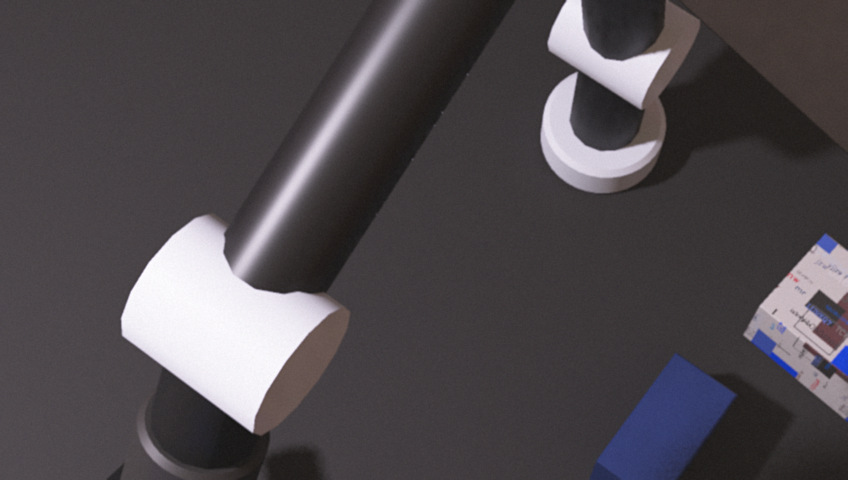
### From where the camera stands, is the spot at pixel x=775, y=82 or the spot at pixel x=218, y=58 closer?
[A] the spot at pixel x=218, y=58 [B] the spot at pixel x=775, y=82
A

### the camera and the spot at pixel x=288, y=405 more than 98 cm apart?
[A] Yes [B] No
B

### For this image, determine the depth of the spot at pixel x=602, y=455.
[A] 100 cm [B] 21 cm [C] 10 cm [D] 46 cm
A

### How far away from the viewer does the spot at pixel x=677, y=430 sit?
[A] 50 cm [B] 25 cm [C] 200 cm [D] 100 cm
D

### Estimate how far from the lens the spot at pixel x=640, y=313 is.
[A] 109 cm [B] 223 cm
A

